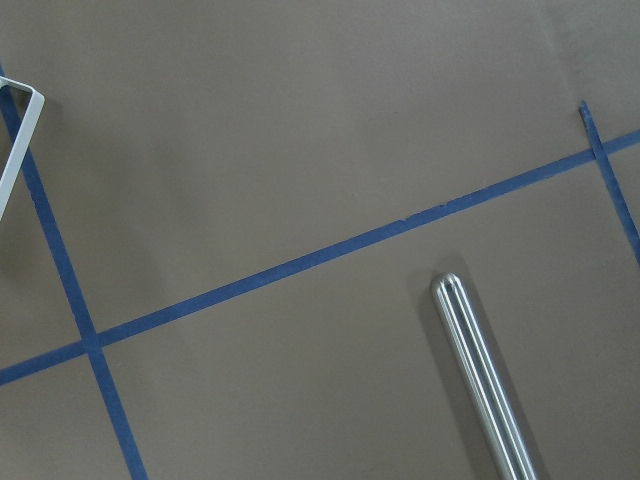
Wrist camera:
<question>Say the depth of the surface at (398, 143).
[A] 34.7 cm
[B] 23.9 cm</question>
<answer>A</answer>
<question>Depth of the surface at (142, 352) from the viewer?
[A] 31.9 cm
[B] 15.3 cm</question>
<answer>A</answer>
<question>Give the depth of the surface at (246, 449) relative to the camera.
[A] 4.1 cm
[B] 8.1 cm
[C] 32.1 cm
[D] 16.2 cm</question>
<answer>C</answer>
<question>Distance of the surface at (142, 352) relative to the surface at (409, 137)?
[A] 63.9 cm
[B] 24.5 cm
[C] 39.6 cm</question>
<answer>B</answer>
